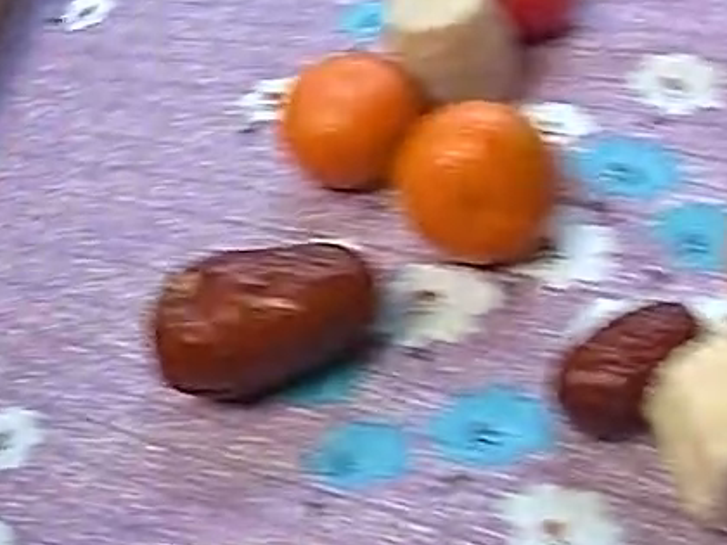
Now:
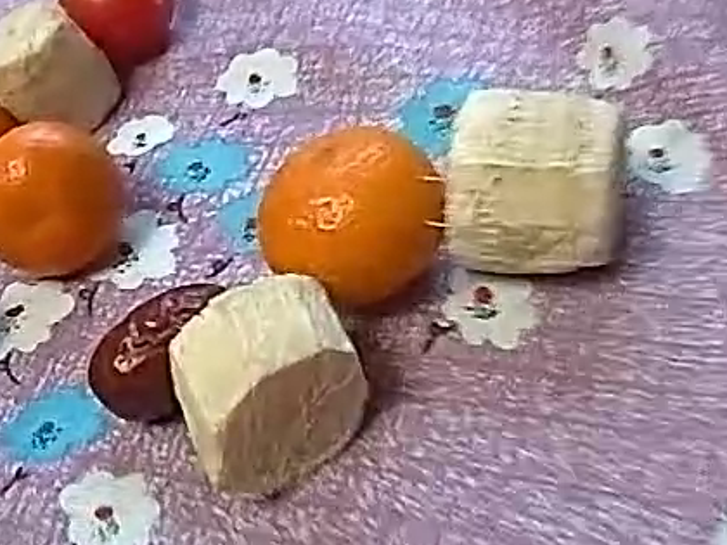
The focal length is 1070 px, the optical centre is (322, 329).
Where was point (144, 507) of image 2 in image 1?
[599, 527]
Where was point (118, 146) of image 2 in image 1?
[537, 132]
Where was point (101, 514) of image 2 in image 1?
[548, 529]
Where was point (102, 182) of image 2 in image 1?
[541, 173]
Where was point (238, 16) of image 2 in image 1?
[645, 13]
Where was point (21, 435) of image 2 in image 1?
[452, 434]
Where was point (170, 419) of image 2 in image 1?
[628, 439]
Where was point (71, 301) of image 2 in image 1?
[493, 294]
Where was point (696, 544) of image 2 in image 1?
out of view
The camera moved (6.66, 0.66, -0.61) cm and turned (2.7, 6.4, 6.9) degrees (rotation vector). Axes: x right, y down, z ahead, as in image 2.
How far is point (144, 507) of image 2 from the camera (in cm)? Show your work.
Match in image 1: (599, 527)
Lens distortion: too large to triangulate
Depth by eye ≈ 19.6 cm
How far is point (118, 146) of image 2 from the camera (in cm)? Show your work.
Match in image 1: (537, 132)
Lens distortion: small
Without the rotation = (537, 132) rotated by (-2.7, -6.4, -6.9) degrees = (392, 169)
Parallax in x = 392 - 118 = 274 px
Pixels from centre = 392 - 322 = 70 px
Depth = (focal length * move right - pixels from centre * move ahead) / parallax = (1070 * 6.66 - 70 * (-0.61)) / 274 = (7126.2 - (-42.7)) / 274 = 7168.9 / 274 = 26.2 cm
